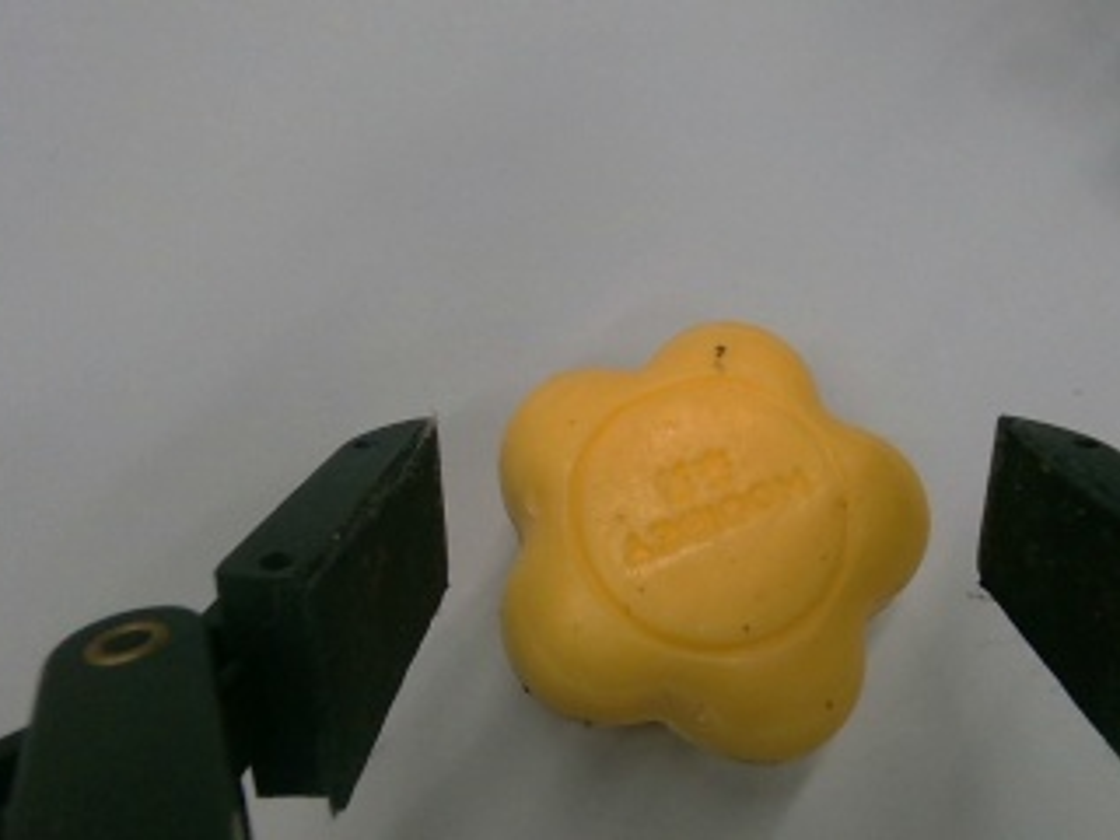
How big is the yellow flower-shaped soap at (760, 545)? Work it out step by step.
Actual size ~ 6.0 cm
Opposite edges: (502, 481), (906, 582)
Size in pixels = sqrt((906 - 502)**2 + (582 - 481)**2) = 416 px
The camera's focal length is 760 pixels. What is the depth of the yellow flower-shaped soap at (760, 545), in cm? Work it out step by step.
Distance = focal length * actual size / size in pixels = 760 * 6.0 / 416 = 11.0 cm
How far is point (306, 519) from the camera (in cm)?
7.3
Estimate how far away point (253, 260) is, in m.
0.158
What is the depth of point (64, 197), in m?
0.163
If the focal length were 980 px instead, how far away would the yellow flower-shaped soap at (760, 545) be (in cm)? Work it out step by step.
Distance = focal length * actual size / size in pixels = 980 * 6.0 / 416 = 14.1 cm
